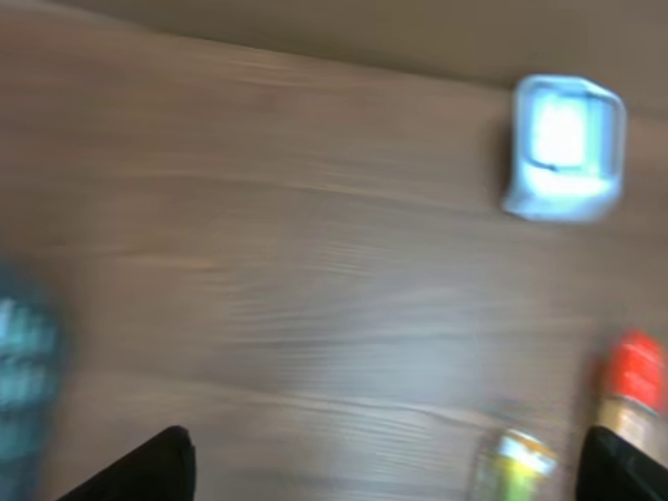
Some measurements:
Input: How far does the green packet at pixel (x=507, y=484) sit to either side of the jaws? In centimetres, please.
Output: right by 11.1
Input: How much up-down offset separates the green packet at pixel (x=507, y=484) from the TCP's approach line in the tool frame? In centimetres, please.
Output: down by 27.5
Input: How far in front of the end effector tip, along its axis, is the green packet at pixel (x=507, y=484)? In centimetres, please.
Output: 23.4
